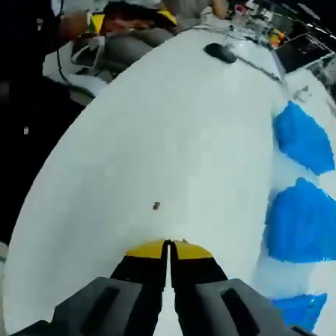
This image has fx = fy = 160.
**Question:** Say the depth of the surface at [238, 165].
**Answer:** approximately 8.6 in

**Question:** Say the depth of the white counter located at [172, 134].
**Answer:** approximately 8.8 in

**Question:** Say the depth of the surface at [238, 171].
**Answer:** approximately 8.5 in

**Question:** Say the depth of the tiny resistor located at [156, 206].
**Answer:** approximately 7.1 in

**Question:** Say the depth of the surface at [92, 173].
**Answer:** approximately 7.3 in

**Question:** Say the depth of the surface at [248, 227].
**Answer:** approximately 7.2 in

